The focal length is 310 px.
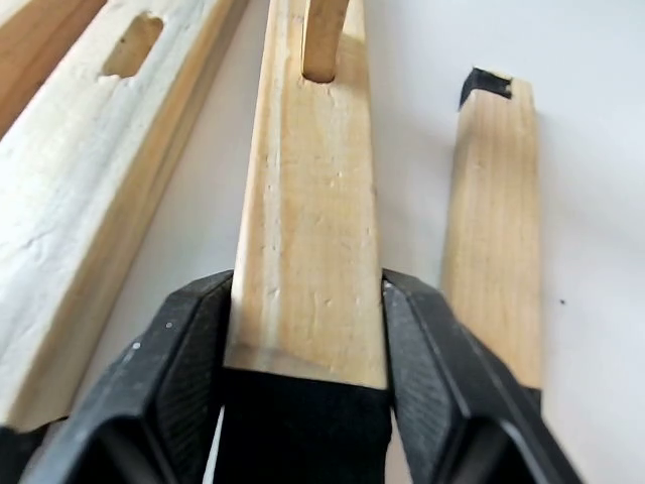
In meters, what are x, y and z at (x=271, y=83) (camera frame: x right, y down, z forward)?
(-0.014, -0.059, 0.103)

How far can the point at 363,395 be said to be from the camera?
73 mm

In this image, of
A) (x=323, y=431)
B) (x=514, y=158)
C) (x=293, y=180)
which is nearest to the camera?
(x=323, y=431)

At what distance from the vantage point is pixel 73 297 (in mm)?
75

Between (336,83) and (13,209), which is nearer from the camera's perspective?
(13,209)

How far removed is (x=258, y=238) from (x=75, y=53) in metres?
0.092

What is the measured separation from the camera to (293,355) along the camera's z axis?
7.5 cm

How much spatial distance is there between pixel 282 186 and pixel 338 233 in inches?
0.86

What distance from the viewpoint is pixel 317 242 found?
0.280ft

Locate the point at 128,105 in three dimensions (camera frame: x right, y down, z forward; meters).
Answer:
(-0.058, -0.049, 0.097)

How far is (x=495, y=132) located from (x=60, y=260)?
15.3 centimetres

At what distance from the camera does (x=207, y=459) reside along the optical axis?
0.232 ft

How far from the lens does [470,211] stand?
0.363ft

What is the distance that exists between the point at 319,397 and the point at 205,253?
2.38 inches

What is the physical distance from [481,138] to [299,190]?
82 mm

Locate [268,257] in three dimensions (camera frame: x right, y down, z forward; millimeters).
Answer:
(-12, -1, 83)

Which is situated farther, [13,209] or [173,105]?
[173,105]

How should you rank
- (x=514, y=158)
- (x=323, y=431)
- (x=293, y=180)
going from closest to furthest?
(x=323, y=431) < (x=293, y=180) < (x=514, y=158)

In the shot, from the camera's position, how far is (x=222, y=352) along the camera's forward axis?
7.5cm

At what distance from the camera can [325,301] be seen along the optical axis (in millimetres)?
80

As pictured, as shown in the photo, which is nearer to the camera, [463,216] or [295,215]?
[295,215]

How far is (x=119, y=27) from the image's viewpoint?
0.107 meters
